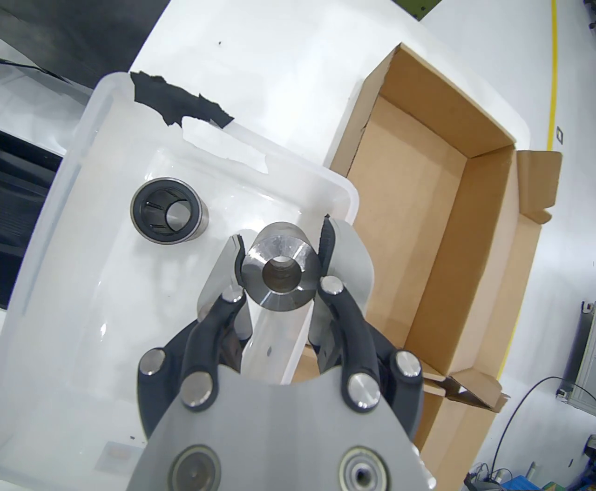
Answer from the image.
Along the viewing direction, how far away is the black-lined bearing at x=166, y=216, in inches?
9.0 inches

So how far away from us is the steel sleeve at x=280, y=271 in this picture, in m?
0.114 meters

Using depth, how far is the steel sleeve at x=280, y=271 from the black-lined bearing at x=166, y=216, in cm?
17.2 centimeters

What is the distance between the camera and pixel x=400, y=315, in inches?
12.0 inches

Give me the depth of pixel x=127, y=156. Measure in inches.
8.5 inches

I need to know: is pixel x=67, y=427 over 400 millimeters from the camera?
no

